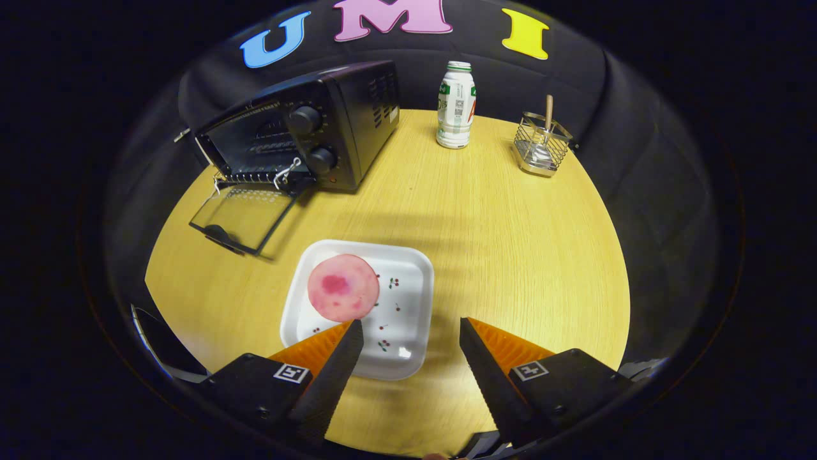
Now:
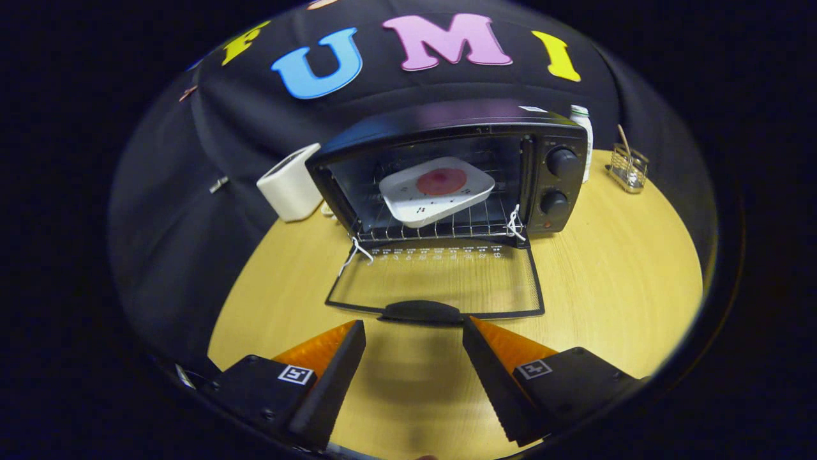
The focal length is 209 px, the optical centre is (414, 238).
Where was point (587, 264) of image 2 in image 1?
[368, 227]
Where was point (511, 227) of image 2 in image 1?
[286, 178]
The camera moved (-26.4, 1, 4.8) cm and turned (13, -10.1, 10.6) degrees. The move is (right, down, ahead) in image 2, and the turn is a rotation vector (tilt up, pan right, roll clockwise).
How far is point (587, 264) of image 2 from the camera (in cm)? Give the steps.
In image 1: (368, 227)
Lens distortion: too large to triangulate
Depth by eye ≈ 22.7 cm
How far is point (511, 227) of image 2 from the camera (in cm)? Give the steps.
In image 1: (286, 178)
Lens distortion: too large to triangulate
Depth by eye ≈ 24.0 cm
